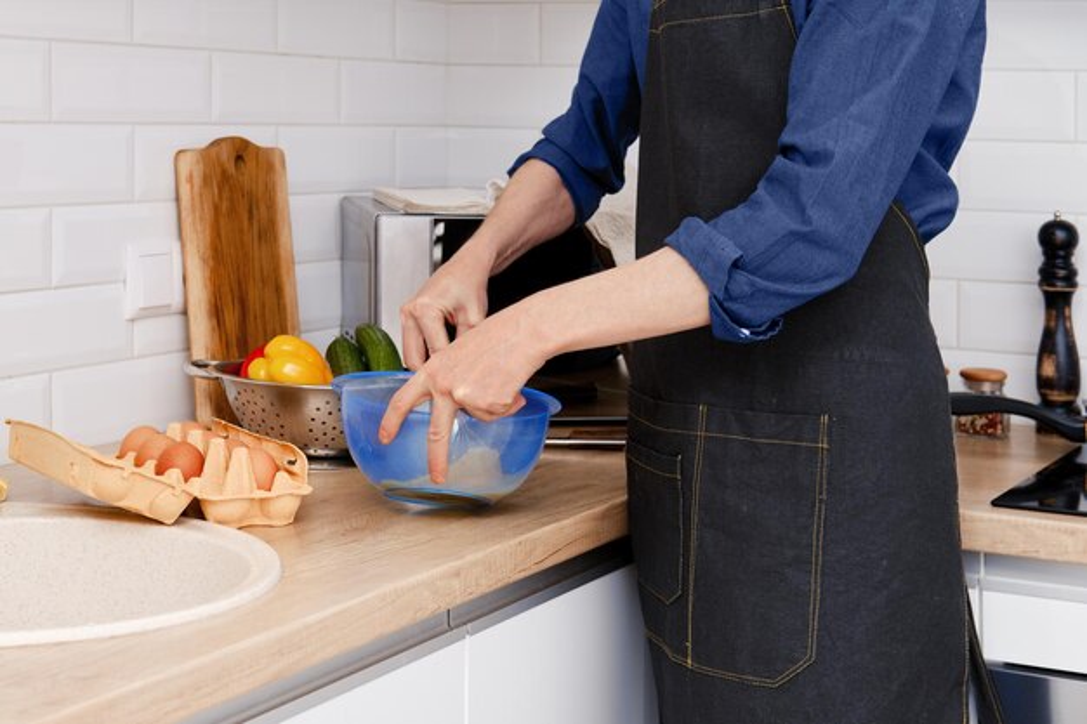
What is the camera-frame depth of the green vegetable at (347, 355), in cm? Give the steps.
Opposite edges: (340, 334), (350, 374)
Physical span across the line of sight ≈ 4.5 cm
Span in the image = √((350 − 340)² + (374 − 334)²) = 41 px
Focal length ≈ 1570 px
Depth = focal length × physical span ÷ span in the image = 1570 × 4.5 ÷ 41 = 172.3 cm
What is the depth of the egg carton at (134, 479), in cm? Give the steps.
Opposite edges: (11, 458), (307, 458)
Physical span across the line of sight ≈ 25.5 cm
Span in the image = 307 − 11 = 296 px
Depth = focal length × physical span ÷ span in the image = 1570 × 25.5 ÷ 296 = 135.3 cm
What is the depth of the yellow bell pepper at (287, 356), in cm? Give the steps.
Opposite edges: (243, 363), (333, 377)
Physical span across the line of sight ≈ 9.5 cm
Span in the image = √((333 − 243)² + (377 − 363)²) = 91 px
Depth = focal length × physical span ÷ span in the image = 1570 × 9.5 ÷ 91 = 163.9 cm
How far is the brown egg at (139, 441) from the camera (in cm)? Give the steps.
Opposite edges: (116, 457), (152, 426)
Physical span across the line of sight ≈ 4.3 cm
Span in the image = √((152 − 116)² + (457 − 426)²) = 48 px
Depth = focal length × physical span ÷ span in the image = 1570 × 4.3 ÷ 48 = 140.6 cm
